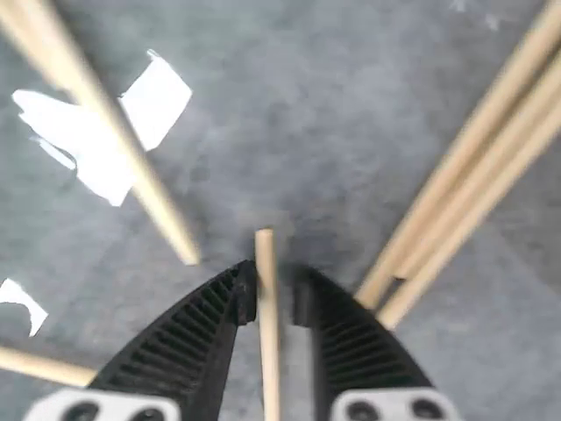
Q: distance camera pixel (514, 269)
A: I'd say 11.7 cm.
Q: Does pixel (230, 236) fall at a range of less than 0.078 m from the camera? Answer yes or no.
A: no
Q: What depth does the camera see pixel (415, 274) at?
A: Estimated at 11.5 cm.
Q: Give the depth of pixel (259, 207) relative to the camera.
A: I'd estimate 11.0 cm.
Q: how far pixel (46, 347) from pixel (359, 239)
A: They're about 10.9 cm apart.
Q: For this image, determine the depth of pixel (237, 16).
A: The camera is 8.9 cm from pixel (237, 16).
